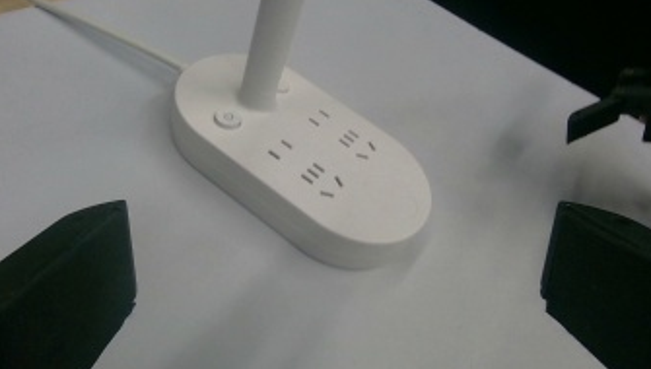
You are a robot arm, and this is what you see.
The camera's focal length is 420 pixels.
the round power button @ column 226, row 119 depth (from camera) (mm) ... 247
range to the point at column 292, row 267 (mm) ... 237
the point at column 411, row 298 distance from the point at column 278, row 67 (mm) ... 155
